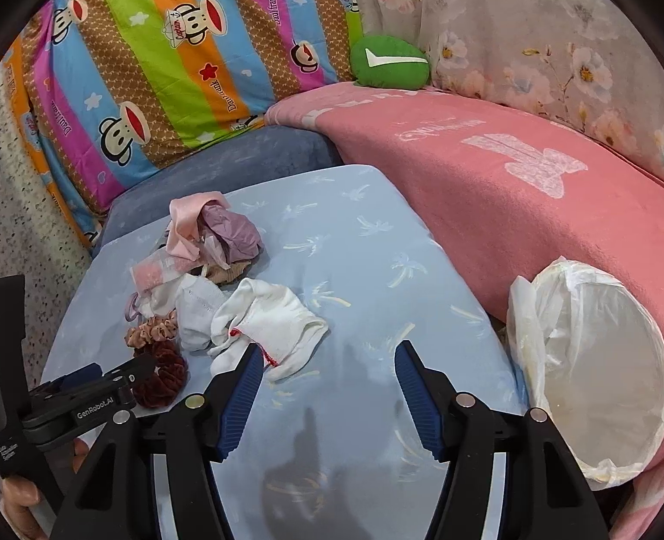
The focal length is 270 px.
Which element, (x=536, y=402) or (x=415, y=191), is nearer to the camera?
(x=536, y=402)

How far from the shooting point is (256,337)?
8.54 inches

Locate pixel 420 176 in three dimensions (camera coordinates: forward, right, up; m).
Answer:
(0.442, 0.159, 0.168)

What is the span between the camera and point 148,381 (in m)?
0.183

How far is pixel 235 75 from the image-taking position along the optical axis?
73.1 cm

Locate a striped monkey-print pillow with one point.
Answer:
(155, 80)

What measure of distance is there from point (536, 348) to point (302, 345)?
0.645ft

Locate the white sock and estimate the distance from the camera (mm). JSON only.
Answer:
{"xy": [276, 326], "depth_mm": 225}

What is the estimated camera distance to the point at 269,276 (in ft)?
0.975

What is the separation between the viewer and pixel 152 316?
269 mm

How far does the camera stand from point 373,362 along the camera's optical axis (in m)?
0.206

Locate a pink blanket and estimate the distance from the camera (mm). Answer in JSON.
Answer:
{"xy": [500, 175], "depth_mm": 318}

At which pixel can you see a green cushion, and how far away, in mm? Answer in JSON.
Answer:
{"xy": [388, 63], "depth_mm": 877}

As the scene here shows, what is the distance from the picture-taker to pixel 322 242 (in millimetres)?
326

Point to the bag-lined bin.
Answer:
(595, 374)

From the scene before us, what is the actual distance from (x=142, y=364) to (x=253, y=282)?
0.119 meters

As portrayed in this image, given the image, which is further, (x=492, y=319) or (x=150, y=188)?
(x=150, y=188)

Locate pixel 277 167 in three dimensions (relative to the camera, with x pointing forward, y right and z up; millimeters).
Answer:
(671, -145, 276)

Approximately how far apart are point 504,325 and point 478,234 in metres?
0.162

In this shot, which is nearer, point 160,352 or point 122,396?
point 122,396

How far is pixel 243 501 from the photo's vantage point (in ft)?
0.434

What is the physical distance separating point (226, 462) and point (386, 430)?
127 mm
